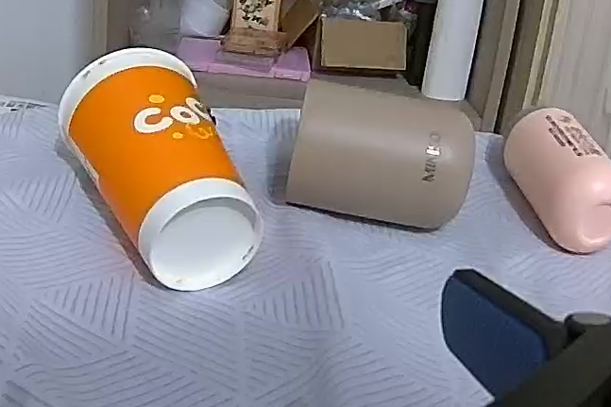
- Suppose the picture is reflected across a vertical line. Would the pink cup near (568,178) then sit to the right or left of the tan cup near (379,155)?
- Left
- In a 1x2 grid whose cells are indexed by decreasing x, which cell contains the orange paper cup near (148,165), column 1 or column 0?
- Column 1
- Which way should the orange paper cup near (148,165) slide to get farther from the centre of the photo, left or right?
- Left
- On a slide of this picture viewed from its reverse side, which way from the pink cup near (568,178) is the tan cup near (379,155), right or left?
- Right
